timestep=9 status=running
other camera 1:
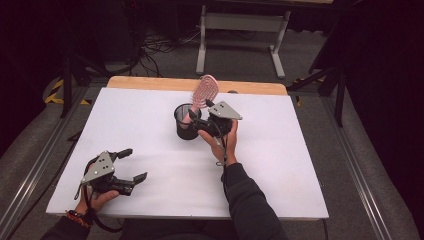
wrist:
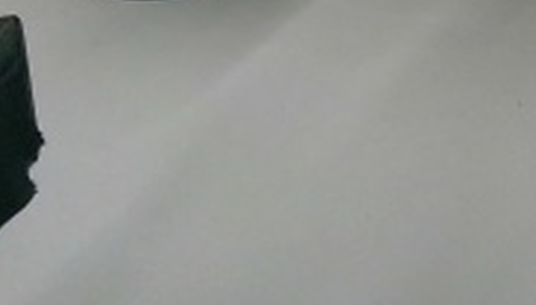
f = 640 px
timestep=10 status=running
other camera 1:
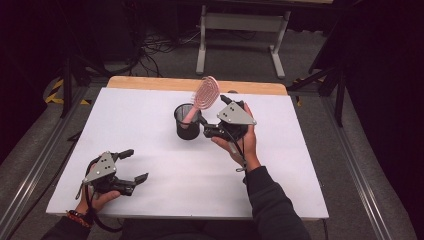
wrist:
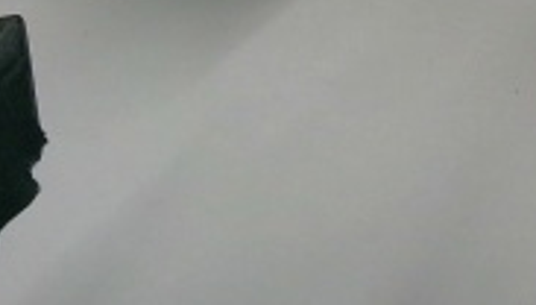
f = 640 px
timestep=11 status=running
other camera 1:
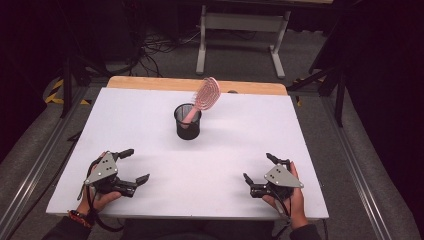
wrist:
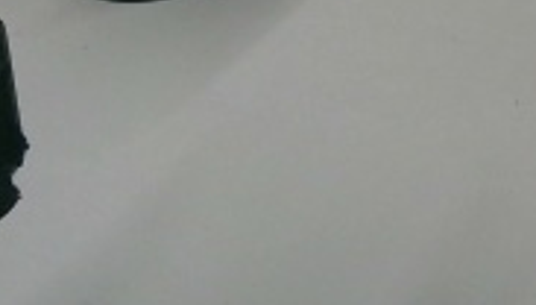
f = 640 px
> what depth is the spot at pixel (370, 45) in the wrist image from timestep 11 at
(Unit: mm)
approximately 239 mm
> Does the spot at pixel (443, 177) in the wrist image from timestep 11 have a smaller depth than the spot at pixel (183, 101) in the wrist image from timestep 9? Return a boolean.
true
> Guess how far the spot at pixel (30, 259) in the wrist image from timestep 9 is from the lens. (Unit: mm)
approximately 184 mm
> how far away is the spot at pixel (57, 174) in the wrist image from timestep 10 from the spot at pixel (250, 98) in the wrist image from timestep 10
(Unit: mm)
approximately 68 mm
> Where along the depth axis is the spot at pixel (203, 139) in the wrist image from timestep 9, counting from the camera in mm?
approximately 214 mm
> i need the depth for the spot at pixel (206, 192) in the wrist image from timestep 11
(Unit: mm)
approximately 196 mm
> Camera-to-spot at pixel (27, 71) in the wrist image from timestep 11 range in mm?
approximately 245 mm
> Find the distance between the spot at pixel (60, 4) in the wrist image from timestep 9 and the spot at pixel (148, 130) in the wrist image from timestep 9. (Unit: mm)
approximately 98 mm
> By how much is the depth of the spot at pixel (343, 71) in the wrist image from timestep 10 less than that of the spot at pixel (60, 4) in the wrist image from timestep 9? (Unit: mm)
52 mm
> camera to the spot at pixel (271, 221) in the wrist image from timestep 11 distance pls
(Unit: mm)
approximately 186 mm
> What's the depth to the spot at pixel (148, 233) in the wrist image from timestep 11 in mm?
approximately 187 mm
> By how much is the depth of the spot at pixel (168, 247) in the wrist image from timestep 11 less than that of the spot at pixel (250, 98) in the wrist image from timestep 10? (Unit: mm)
37 mm
